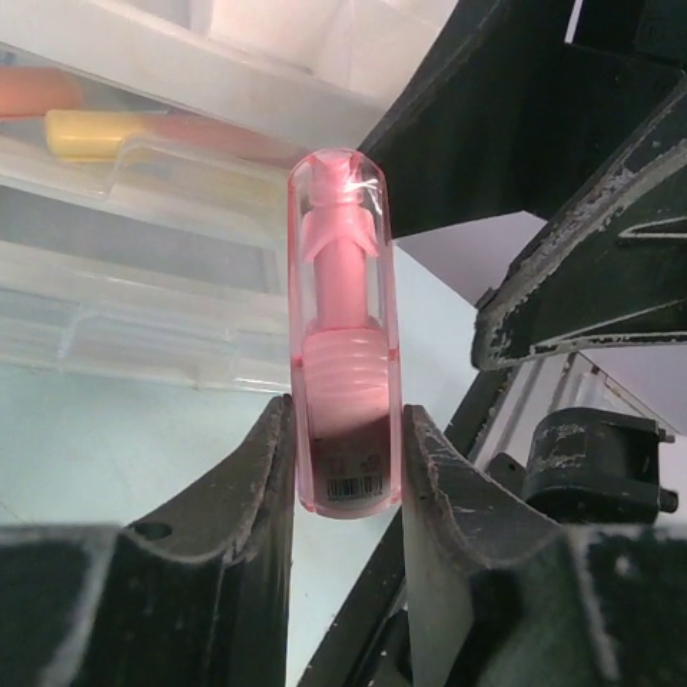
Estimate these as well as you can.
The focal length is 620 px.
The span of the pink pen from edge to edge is 2.3cm.
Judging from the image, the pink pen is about 7.5cm long.
